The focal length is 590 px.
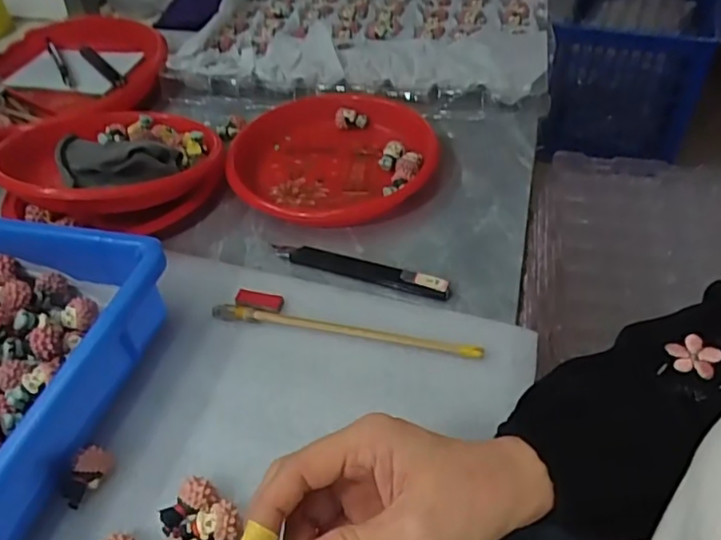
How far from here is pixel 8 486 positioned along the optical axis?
0.931ft

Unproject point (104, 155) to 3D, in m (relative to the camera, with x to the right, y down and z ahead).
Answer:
(-0.197, -0.088, 0.455)

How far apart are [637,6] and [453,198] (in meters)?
1.950

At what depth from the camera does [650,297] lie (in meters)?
0.792

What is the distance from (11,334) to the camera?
36.6 centimetres

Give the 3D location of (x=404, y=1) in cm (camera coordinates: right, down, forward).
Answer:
(5.4, -33.5, 73.7)

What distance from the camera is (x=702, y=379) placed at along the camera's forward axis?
300 millimetres

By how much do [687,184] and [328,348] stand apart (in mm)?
789

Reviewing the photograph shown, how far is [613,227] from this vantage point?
0.861 metres

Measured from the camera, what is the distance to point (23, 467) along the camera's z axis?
0.296 m

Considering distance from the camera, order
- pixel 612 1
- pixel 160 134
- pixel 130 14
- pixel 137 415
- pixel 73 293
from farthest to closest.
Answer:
pixel 612 1 → pixel 130 14 → pixel 160 134 → pixel 73 293 → pixel 137 415

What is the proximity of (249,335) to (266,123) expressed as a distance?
25.0 centimetres

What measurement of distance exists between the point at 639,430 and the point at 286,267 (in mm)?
268

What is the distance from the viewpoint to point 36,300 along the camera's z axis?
0.395 meters

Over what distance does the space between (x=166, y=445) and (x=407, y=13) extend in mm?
576

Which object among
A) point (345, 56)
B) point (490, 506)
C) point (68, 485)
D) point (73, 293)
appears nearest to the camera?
point (490, 506)

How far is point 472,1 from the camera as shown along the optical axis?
722 millimetres

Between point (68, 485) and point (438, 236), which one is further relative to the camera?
point (438, 236)

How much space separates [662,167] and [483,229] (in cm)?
67.4

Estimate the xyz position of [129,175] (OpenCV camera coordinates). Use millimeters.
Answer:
(-183, -75, 470)

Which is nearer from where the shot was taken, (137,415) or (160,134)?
(137,415)

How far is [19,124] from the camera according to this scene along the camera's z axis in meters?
0.611

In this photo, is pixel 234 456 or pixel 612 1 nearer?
pixel 234 456
